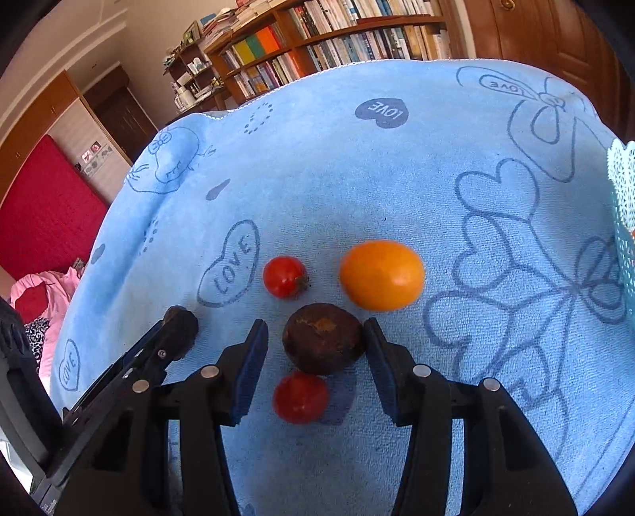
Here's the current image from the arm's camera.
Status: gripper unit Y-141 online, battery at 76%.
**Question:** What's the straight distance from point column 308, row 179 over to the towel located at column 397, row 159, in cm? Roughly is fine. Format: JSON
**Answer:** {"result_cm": 8}

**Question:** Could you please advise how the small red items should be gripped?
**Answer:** Gently, to avoid squashing them.

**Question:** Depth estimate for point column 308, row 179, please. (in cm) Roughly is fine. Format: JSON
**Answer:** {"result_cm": 21}

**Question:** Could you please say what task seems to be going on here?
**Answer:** Picking up small produce.

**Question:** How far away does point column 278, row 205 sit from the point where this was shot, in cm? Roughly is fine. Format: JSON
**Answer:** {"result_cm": 20}

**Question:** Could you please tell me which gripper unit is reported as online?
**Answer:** The gripper unit reported as online is Y-141.

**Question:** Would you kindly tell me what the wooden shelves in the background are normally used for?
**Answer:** They are normally used for storing and displaying books.

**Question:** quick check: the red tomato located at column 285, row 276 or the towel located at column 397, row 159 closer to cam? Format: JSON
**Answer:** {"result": "red tomato"}

